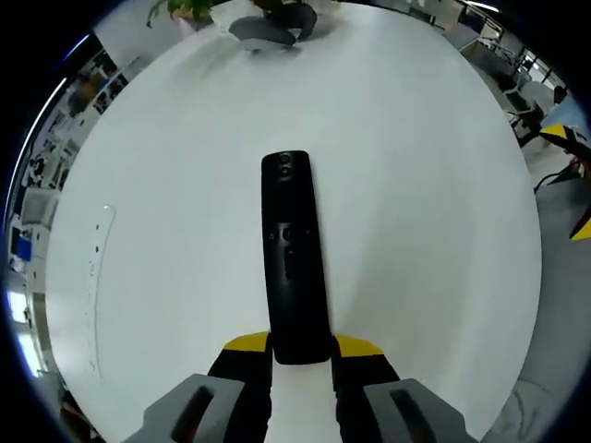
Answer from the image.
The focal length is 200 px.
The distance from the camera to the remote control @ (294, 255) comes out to 11.3 cm.
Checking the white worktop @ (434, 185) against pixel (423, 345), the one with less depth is pixel (423, 345).
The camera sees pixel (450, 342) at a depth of 11.8 cm.
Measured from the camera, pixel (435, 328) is 12.3 cm away.
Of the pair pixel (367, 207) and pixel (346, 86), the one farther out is pixel (346, 86).
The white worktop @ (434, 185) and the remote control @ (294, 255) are 14.5 cm apart.
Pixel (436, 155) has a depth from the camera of 15.7 cm.
